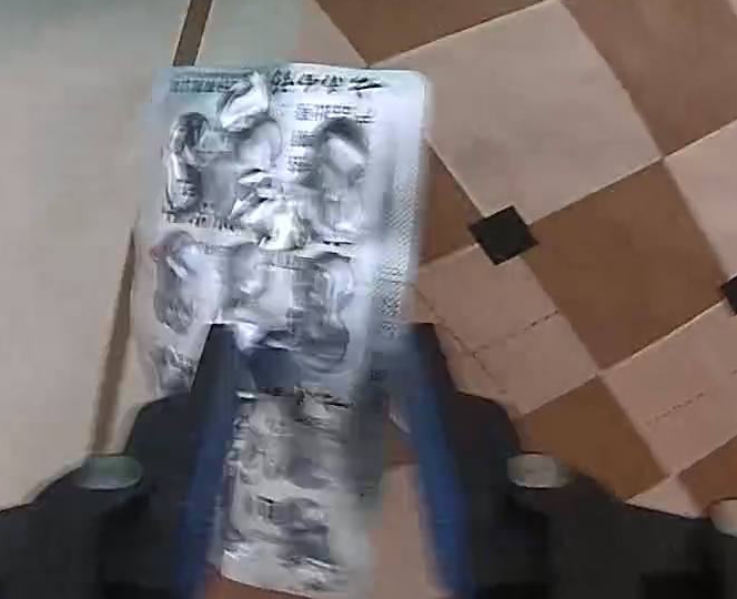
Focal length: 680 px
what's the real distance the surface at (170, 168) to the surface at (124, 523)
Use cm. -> 6.2
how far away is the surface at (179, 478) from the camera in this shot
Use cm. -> 8.0
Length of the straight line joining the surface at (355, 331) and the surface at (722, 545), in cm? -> 6.7
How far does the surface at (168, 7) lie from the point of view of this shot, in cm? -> 13.5
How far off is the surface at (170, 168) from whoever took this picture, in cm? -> 11.0
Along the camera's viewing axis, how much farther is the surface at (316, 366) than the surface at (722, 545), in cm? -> 4.8
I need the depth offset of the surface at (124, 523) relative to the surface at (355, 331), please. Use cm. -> -4.0
